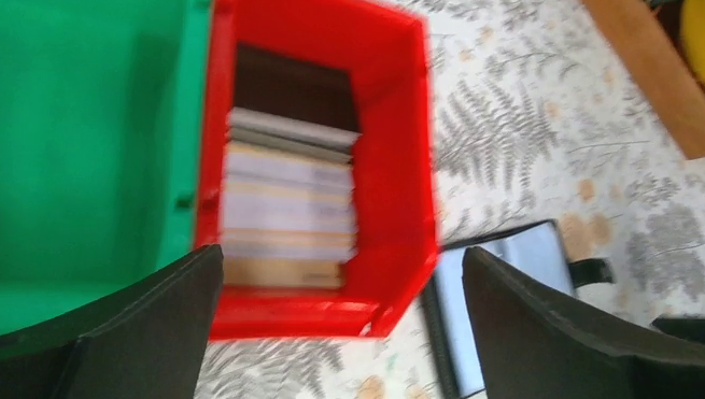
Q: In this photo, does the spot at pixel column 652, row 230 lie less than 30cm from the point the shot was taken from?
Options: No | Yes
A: No
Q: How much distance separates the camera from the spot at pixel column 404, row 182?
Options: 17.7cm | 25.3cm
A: 25.3cm
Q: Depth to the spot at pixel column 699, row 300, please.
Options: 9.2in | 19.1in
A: 19.1in
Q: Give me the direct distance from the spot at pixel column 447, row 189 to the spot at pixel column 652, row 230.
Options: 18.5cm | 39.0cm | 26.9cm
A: 26.9cm
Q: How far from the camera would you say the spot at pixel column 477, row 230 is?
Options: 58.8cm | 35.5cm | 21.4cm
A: 35.5cm
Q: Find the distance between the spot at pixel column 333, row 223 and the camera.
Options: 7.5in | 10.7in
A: 10.7in
